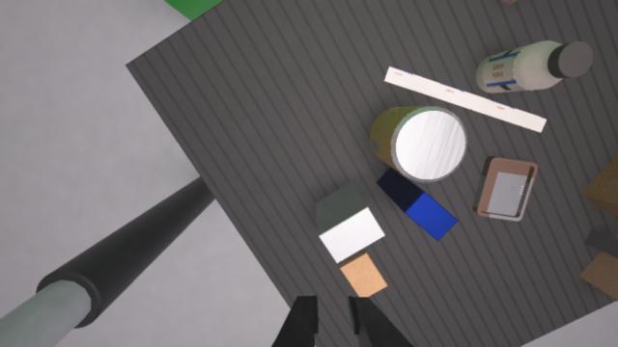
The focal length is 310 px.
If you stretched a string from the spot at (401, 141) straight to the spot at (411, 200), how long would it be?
6 cm
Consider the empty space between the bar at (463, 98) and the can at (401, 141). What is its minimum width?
2 cm
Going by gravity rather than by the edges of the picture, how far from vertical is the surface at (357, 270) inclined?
90°
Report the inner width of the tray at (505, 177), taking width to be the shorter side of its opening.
5 cm
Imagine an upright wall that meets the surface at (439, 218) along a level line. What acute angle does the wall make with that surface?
90°
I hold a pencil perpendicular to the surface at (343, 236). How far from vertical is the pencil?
0°
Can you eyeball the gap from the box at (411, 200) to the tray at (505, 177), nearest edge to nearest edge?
8 cm
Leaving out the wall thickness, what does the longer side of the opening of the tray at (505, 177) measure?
7 cm
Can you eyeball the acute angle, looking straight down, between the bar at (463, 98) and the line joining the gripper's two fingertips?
16°
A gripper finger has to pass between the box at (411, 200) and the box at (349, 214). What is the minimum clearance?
3 cm
